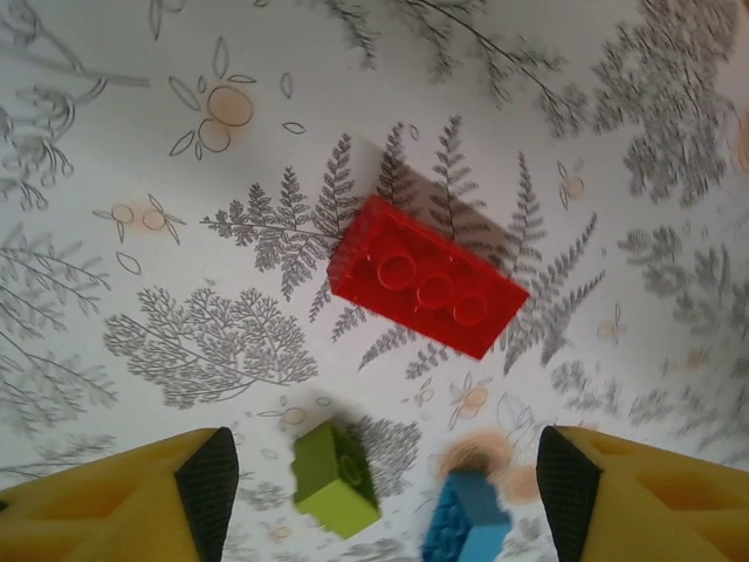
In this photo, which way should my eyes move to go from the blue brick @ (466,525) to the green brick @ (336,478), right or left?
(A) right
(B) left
B

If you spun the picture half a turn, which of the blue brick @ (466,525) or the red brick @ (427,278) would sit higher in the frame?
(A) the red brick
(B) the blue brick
B

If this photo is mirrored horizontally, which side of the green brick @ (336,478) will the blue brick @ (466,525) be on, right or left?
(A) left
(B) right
A

